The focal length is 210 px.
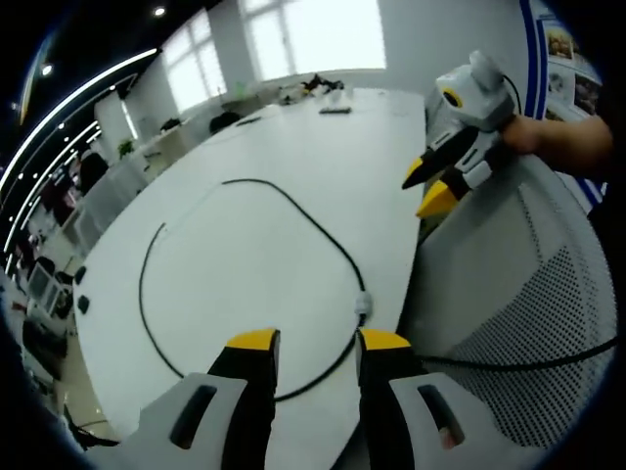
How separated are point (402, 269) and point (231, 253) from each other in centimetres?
30.9

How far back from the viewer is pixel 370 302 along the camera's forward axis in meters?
0.268

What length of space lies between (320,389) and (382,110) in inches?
44.64

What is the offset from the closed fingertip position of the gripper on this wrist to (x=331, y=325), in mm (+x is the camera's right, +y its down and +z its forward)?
(16, 61, 145)

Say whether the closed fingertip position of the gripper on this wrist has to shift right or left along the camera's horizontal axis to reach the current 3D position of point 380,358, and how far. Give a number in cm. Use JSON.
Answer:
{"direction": "right", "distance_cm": 2.5}

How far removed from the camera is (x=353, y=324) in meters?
0.256

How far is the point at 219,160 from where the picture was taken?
0.728 meters

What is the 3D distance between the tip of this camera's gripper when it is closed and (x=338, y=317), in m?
0.162

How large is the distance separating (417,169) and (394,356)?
0.755ft

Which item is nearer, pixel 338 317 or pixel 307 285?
pixel 338 317

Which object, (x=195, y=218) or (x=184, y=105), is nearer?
(x=195, y=218)

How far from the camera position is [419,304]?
258 mm

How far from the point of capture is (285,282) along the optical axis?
318 millimetres

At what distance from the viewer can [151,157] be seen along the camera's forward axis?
11.590ft

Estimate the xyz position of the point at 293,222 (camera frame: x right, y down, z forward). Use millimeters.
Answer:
(-45, -27, 406)

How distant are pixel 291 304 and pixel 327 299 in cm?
5.2

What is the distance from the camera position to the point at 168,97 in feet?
8.498

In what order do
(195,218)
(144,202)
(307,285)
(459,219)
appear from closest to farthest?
(459,219) < (307,285) < (195,218) < (144,202)

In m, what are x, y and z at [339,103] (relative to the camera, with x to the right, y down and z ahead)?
(0.142, -0.812, 1.070)

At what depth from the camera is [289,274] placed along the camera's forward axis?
32.7cm

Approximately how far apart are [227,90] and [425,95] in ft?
8.519

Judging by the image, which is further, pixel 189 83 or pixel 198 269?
pixel 189 83

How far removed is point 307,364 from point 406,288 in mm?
175

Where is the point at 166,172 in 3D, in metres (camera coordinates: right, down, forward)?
(-0.769, -0.328, 0.823)

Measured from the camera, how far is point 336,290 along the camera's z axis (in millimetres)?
295

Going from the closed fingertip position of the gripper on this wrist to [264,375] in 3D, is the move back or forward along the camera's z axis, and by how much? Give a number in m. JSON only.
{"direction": "back", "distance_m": 0.051}

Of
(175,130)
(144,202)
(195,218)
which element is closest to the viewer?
(195,218)
